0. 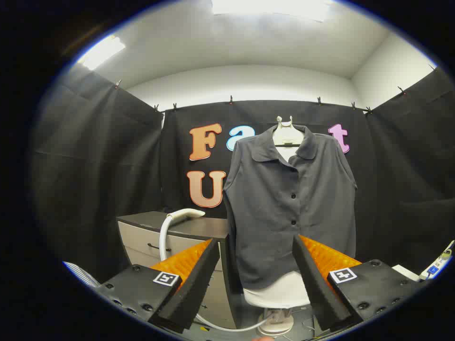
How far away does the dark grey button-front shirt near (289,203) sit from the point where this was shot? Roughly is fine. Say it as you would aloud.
Four hundred twenty-seven millimetres.
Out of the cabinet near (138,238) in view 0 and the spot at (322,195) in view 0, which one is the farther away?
The cabinet near (138,238) in view 0.
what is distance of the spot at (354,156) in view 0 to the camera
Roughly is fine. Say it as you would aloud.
Nine hundred thirty-three millimetres.
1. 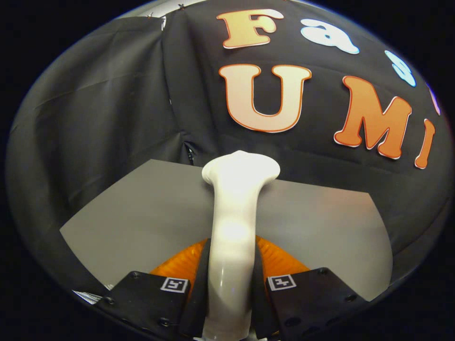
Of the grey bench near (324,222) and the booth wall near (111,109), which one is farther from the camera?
The booth wall.
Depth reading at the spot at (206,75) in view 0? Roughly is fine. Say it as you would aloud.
One thousand nine hundred seventy-eight millimetres.
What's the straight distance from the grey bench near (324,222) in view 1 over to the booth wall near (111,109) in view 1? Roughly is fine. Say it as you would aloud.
Six hundred thirty-seven millimetres.
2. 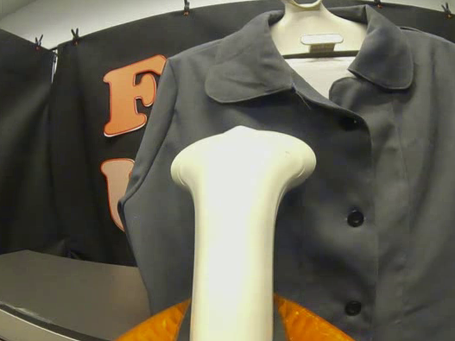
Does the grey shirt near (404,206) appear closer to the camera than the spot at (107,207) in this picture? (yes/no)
Yes.
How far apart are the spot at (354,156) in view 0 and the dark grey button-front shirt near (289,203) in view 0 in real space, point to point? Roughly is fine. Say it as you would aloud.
Nine hundred ninety-one millimetres.
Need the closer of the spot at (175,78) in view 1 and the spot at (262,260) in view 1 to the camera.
The spot at (262,260) in view 1.
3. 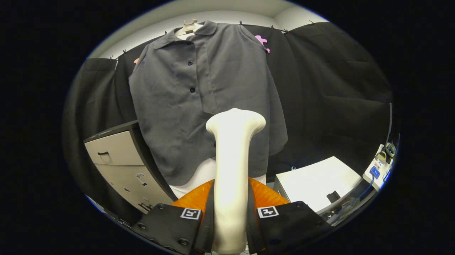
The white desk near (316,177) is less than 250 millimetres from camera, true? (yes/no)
No.
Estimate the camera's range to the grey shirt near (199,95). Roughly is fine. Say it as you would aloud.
Two hundred sixty-nine millimetres.
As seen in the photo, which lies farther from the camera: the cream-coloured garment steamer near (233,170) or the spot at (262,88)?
The spot at (262,88).
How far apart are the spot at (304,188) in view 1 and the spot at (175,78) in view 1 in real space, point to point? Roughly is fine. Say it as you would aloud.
Six hundred forty-eight millimetres.
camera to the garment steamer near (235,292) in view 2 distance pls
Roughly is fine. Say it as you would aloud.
One hundred two millimetres.
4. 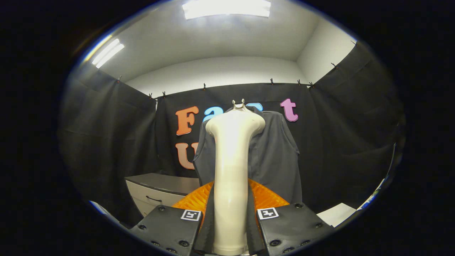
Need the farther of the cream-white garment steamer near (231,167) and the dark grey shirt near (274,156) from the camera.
The dark grey shirt.
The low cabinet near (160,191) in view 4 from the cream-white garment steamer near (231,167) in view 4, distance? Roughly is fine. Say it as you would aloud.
Five hundred fifty-four millimetres.
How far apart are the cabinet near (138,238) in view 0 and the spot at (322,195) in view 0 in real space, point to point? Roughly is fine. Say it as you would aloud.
Seven hundred thirty-three millimetres.
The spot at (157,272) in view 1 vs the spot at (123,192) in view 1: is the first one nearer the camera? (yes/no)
Yes.
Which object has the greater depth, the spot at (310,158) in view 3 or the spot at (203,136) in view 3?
The spot at (310,158) in view 3.
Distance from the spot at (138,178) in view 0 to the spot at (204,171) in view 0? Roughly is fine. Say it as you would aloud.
Five hundred twenty-four millimetres.
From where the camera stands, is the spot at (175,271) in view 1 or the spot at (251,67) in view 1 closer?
The spot at (175,271) in view 1.
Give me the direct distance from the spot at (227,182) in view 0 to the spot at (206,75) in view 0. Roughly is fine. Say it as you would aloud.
Two thousand three hundred sixteen millimetres.
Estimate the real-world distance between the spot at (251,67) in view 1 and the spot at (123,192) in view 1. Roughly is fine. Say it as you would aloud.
Five hundred sixty-five millimetres.
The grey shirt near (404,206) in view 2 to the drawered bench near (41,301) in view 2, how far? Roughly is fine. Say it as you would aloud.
Four hundred eighty-three millimetres.
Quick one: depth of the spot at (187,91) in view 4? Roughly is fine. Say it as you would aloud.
One thousand two hundred eighty-three millimetres.
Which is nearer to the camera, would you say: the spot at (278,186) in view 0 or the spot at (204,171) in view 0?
The spot at (278,186) in view 0.
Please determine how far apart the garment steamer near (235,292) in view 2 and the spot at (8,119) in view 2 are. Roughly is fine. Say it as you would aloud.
One thousand one hundred twenty-seven millimetres.
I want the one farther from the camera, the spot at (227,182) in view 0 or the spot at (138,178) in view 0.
The spot at (138,178) in view 0.
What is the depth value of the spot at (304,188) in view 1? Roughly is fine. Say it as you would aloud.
Two hundred twenty-eight millimetres.
